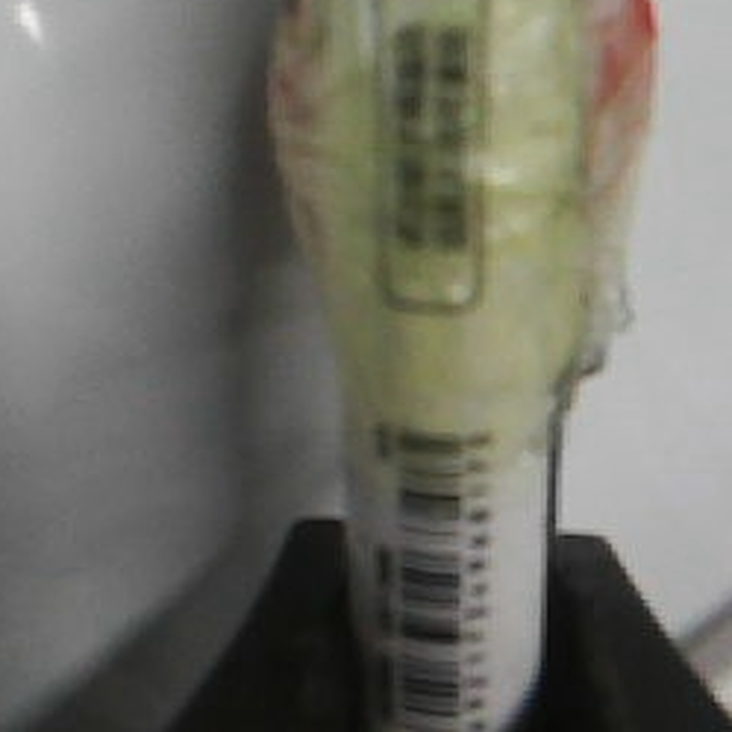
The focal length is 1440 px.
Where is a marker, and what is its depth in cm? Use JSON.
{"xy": [463, 77], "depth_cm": 7.9}
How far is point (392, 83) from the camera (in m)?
0.079
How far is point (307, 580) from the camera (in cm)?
10.1
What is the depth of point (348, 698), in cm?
8.9
